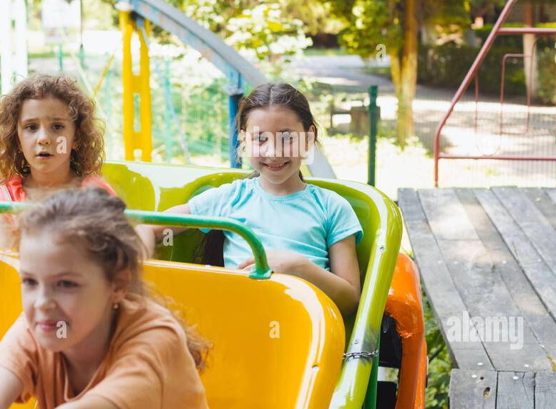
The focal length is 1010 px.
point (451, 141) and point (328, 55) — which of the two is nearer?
point (451, 141)

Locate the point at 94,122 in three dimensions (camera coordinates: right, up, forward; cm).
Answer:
(-49, 22, 270)

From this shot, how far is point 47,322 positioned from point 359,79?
21038mm

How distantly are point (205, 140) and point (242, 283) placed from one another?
6624 mm

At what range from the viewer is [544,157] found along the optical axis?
19.2ft

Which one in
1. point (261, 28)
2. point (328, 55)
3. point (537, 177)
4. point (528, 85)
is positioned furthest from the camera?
point (328, 55)

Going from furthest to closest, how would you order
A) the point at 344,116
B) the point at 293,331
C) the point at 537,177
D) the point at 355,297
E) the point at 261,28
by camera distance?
the point at 344,116, the point at 537,177, the point at 261,28, the point at 355,297, the point at 293,331

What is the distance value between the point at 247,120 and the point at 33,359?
3.79 ft

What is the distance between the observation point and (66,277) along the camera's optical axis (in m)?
1.46

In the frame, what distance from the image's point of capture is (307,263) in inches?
91.5

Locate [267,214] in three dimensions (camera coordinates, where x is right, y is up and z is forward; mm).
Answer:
(-27, -26, 2582)

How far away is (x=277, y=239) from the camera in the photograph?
2.53 meters

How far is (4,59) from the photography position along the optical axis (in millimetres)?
6599

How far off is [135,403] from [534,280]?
106 inches

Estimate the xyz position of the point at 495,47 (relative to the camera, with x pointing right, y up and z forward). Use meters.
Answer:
(4.22, 3.04, 19.56)

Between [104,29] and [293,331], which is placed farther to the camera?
[104,29]

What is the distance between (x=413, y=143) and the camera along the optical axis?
13207 millimetres

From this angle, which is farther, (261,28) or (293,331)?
(261,28)

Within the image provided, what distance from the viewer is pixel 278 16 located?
8836 millimetres

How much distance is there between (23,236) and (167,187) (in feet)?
4.72

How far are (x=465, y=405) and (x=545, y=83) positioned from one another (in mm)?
15814

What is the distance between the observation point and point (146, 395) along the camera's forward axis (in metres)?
1.48

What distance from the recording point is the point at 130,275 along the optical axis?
5.00 ft
